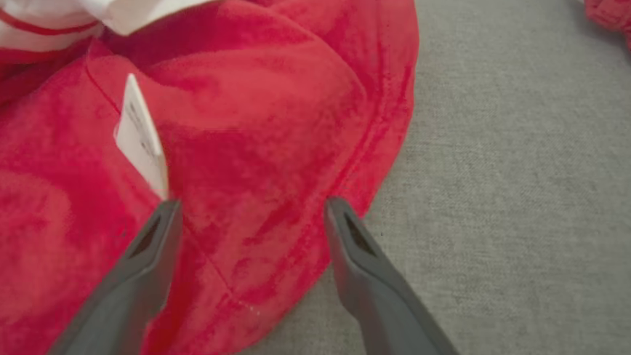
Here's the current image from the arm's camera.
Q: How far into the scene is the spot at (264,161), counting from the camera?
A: About 11.8 centimetres from the camera.
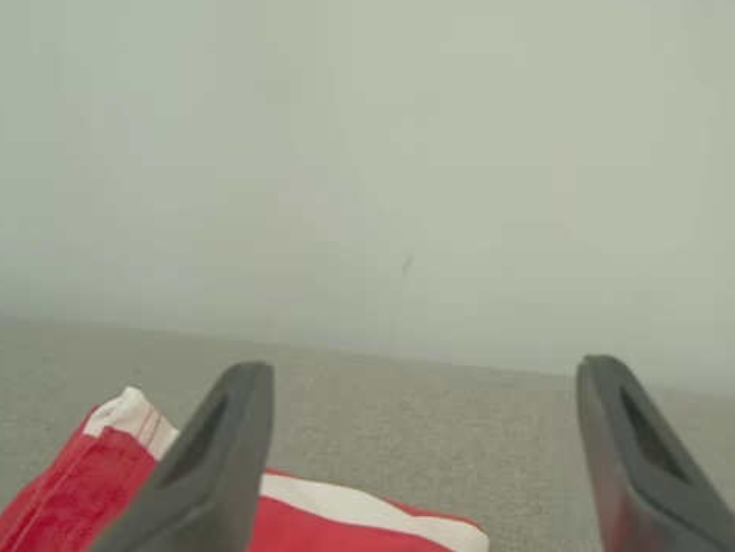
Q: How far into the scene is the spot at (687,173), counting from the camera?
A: About 49.9 centimetres from the camera.
